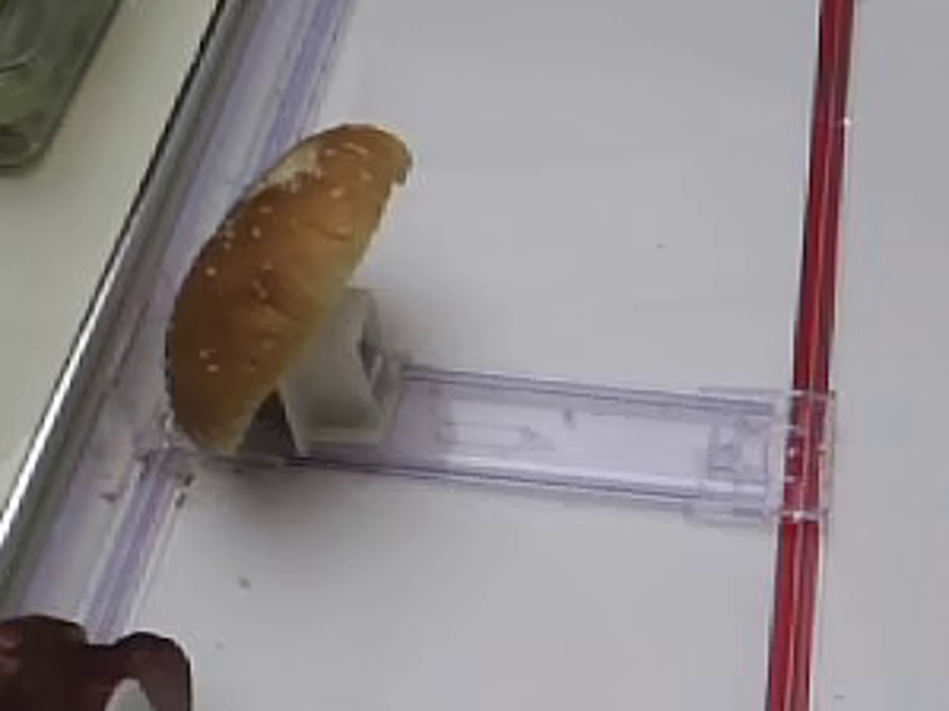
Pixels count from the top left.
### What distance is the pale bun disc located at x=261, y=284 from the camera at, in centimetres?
34.0 centimetres

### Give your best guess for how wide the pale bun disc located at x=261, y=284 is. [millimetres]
32 millimetres

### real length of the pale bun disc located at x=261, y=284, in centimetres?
8.1 centimetres

